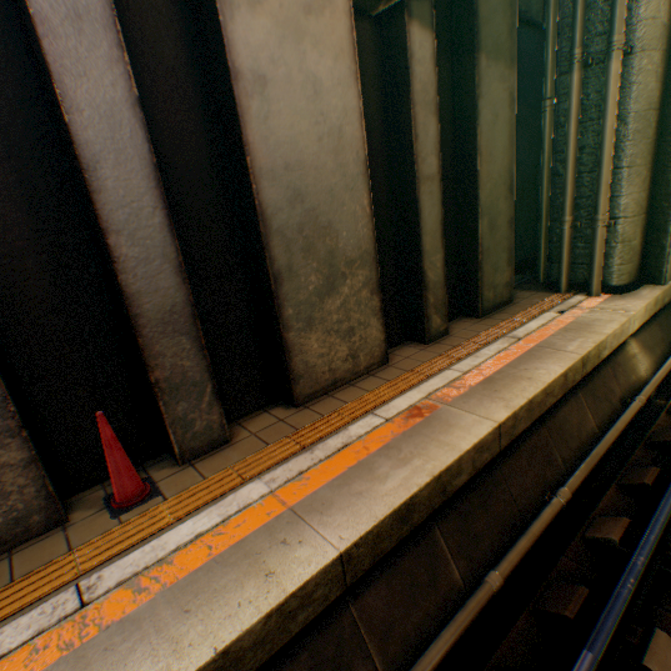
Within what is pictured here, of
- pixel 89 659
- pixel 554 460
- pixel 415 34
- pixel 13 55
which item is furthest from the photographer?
pixel 415 34

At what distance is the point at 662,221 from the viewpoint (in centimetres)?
685

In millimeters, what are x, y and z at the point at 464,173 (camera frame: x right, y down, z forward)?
(2017, -2514, 6224)

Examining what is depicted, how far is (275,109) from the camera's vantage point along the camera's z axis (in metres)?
3.91

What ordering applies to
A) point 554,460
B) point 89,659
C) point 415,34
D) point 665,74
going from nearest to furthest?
point 89,659, point 554,460, point 415,34, point 665,74

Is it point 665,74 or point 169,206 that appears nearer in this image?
point 169,206

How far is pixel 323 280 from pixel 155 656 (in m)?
3.48

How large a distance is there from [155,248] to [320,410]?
231 cm

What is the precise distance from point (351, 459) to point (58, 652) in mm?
2247

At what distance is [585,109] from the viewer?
6.66 metres

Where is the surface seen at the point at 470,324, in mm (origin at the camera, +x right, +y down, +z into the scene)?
(2257, -175, 6550)

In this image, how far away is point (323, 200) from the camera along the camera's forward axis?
4402 mm

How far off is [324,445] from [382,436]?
57cm

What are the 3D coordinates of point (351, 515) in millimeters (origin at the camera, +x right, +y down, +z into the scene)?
(126, 1336, 2908)

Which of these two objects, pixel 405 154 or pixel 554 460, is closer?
pixel 554 460

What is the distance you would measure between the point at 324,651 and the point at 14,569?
89.9 inches

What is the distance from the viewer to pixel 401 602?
297 cm

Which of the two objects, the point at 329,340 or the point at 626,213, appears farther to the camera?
the point at 626,213

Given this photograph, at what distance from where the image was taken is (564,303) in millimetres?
6922

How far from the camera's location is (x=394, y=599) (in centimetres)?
295

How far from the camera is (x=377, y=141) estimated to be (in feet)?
17.1

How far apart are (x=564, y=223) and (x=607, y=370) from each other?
2918 mm

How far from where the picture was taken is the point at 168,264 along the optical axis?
3506 mm
